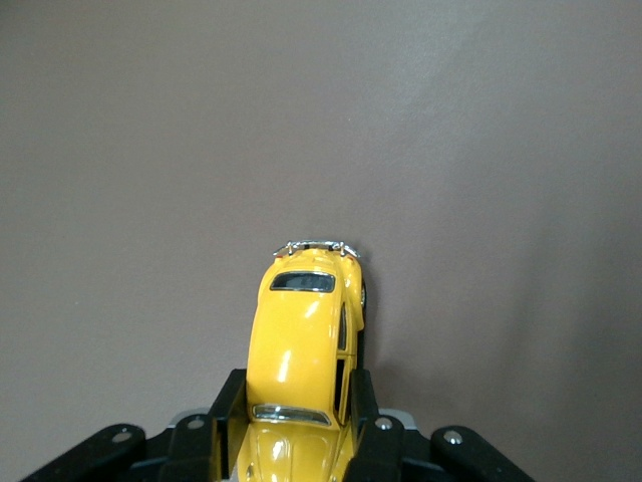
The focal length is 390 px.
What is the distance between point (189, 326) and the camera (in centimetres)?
19.3

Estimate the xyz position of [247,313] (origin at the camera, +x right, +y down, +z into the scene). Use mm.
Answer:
(-37, 33, 188)

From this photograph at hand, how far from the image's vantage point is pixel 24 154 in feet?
0.83

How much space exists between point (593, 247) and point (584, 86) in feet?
0.26

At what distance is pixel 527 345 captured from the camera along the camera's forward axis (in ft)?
0.52

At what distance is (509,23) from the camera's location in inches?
7.89

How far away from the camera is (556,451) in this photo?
145 mm

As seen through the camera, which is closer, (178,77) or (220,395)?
(220,395)

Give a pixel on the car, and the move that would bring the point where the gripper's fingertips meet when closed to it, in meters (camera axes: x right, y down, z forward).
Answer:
(301,331), offset (0.002, -0.030, -0.019)

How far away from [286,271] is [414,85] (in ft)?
0.40

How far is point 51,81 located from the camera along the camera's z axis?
0.27 meters

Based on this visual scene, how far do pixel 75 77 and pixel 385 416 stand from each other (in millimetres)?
291

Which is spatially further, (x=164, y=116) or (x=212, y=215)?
(x=164, y=116)

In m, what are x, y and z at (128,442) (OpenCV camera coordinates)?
(-0.054, 0.054, 0.106)

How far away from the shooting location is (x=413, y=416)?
0.16 metres

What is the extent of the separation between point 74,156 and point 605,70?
298 millimetres

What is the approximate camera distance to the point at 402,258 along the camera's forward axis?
17.8cm

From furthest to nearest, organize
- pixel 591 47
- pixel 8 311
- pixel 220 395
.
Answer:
pixel 8 311 → pixel 591 47 → pixel 220 395
